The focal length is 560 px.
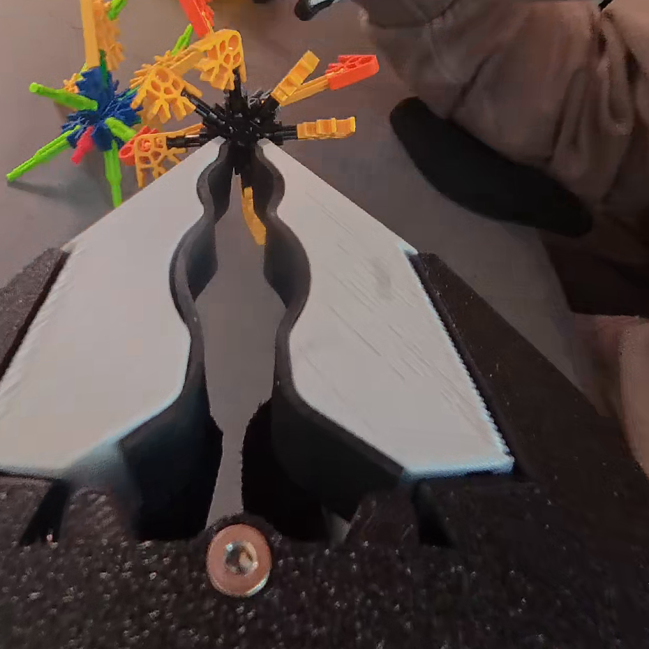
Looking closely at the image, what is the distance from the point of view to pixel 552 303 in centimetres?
37.6

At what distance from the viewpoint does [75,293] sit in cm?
8.4

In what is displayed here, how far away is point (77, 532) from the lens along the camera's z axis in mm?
61

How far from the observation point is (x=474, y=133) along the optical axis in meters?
0.43

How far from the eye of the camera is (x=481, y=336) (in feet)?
0.28

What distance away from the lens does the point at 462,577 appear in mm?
59

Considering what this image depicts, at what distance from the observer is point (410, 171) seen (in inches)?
15.62

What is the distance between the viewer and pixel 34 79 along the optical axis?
25.7cm
